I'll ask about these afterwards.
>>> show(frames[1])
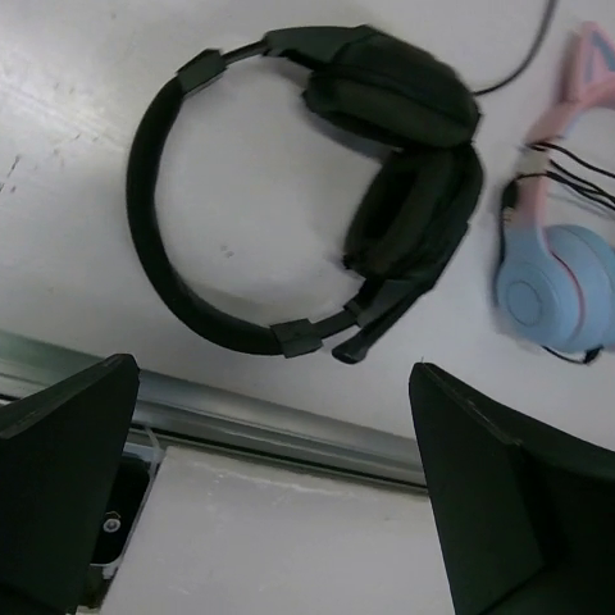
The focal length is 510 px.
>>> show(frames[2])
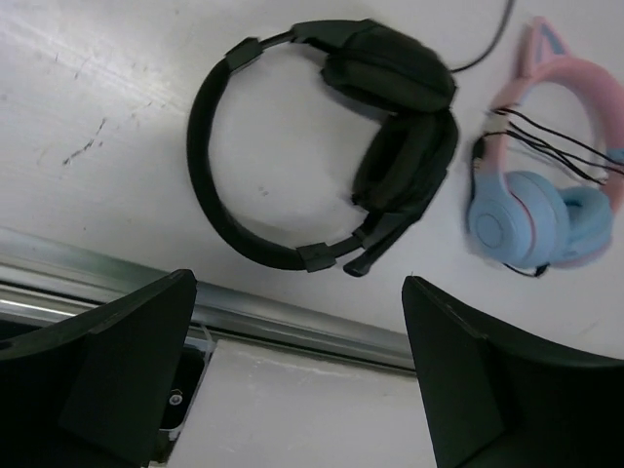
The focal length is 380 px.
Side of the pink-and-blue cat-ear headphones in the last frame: right.
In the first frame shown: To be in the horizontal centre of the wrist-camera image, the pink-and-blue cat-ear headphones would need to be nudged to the left.
